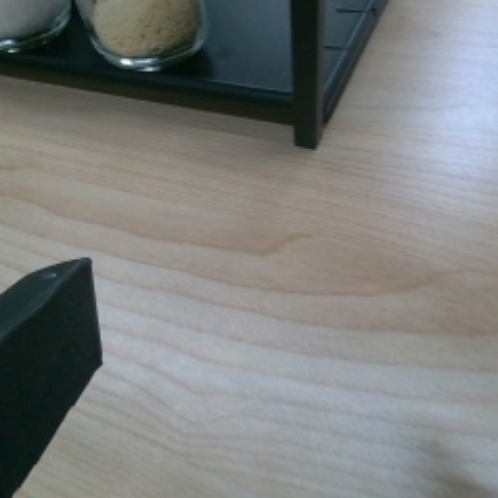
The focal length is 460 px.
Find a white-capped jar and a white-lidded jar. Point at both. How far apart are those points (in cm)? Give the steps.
White-capped jar: pixel (149, 30), depth ≈ 20.1 cm
White-lidded jar: pixel (11, 21), depth ≈ 23.1 cm
Offset across the image ≈ 8.1 cm
Depth offset = 23.1 - 20.1 = 3.0 cm
Straight-line distance = √(offset across the image² + depth offset²) = √(8.1² + 3.0²) = 8.6 cm
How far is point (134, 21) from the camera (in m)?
0.198
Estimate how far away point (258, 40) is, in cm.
23.3
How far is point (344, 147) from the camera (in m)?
0.197
